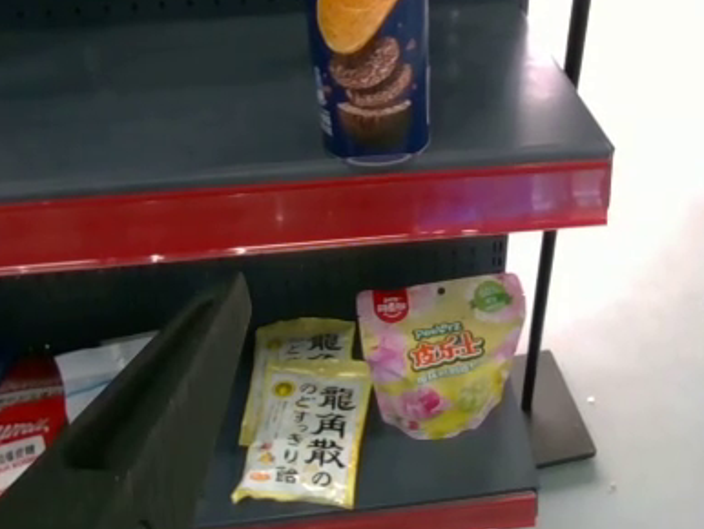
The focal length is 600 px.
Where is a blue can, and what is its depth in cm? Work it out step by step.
Position in the image: (371, 70)
Edge pixels: (316, 76), (429, 76)
Apparent span = 429 - 316 = 113 px
Physical span: about 6.2 cm
Distance from the camera = focal length * physical span / apparent span = 600 * 6.2 / 113 = 32.9 cm
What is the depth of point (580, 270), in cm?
169.5
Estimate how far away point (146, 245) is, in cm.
35.0
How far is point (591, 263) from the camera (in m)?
1.712
